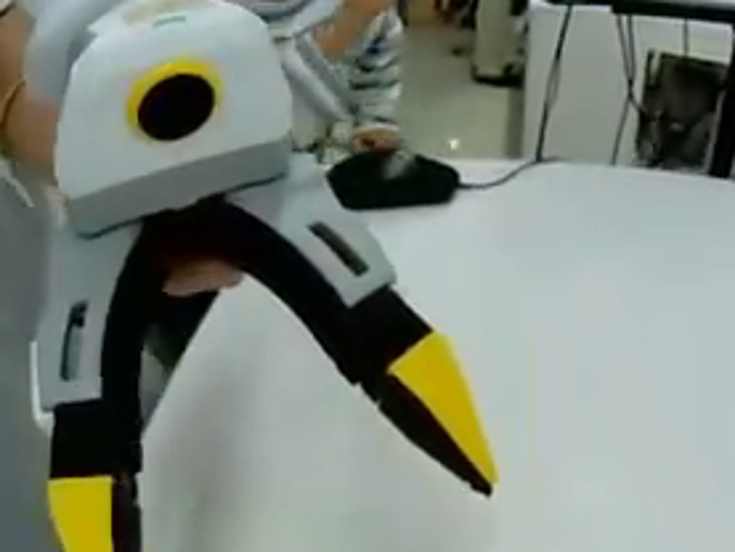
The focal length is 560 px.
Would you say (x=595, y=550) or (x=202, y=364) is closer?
(x=595, y=550)

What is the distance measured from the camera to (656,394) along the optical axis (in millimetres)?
243

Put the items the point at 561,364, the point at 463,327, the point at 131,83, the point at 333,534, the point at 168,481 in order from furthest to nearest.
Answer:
the point at 463,327, the point at 561,364, the point at 168,481, the point at 333,534, the point at 131,83

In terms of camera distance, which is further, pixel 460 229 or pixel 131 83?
pixel 460 229

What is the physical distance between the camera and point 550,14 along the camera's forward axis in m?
1.682

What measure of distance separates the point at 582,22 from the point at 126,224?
1849 mm

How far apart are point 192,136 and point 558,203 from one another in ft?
1.060

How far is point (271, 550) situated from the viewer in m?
0.206

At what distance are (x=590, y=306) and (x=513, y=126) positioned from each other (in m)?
2.560

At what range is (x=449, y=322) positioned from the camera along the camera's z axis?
0.309 m

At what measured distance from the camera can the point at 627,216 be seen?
0.391 m

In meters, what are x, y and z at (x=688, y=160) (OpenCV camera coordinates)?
(1.235, -0.537, 1.985)

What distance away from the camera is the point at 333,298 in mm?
173

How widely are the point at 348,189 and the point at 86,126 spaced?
29.7 cm

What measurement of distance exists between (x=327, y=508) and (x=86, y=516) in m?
0.116

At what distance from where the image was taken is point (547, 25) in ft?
5.619

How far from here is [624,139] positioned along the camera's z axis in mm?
1792

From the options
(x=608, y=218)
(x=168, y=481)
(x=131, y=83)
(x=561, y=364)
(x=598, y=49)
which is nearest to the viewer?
(x=131, y=83)

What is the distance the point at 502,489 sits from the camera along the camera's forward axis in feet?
0.700

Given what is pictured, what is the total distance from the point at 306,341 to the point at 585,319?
0.156m

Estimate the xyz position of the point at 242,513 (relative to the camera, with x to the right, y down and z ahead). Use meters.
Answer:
(-0.058, 0.097, 0.224)

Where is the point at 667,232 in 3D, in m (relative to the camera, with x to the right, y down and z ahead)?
(0.213, -0.041, 0.370)
